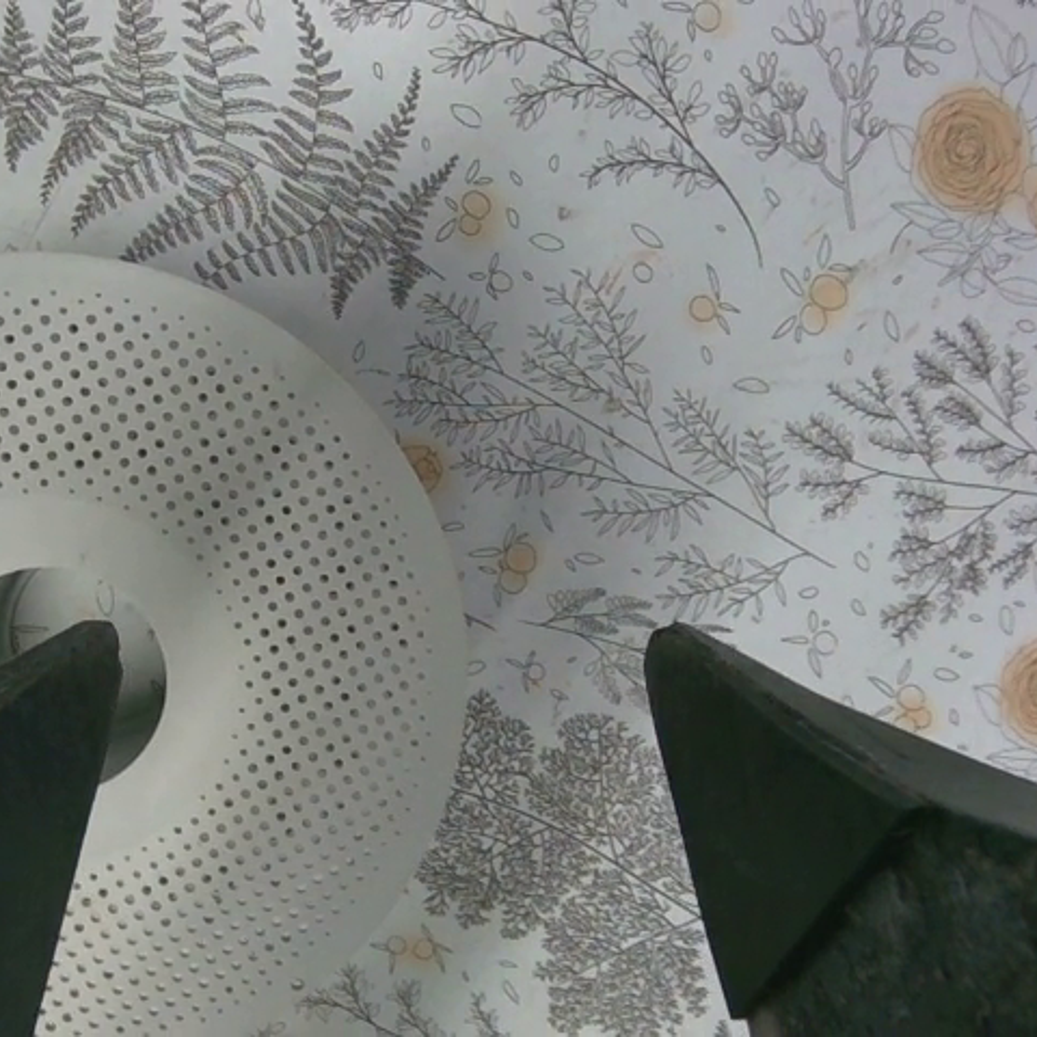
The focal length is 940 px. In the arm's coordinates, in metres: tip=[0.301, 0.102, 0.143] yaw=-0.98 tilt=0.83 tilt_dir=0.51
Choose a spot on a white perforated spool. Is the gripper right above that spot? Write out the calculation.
White perforated spool: at (18, 411)
Where the gripper would land: (360, 590)
Gap right in the picture ≈ -0.078 m
Gap up in the picture ≈ 0.042 m
Picture right, in the arm's axes = (cos(yaw), sin(yaw)) = (cos(-0.98), sin(-0.98)) = (0.557, -0.830)
Picture up, in the arm's axes = (-sin(yaw), cos(yaw)) = (0.830, 0.557)
Move = gap right · picture right + gap up · picture up = -0.078 · (0.557, -0.830) + 0.042 · (0.830, 0.557) = (-0.009, 0.088) m
Goal = tip + move = (0.301, 0.102) + (-0.009, 0.088) = (0.292, 0.190) m
Length of the move = √((-0.009)² + 0.088²) = 0.088 m
Lined up (within 0.02 m)? 0.088 ≥ 0.02, so no
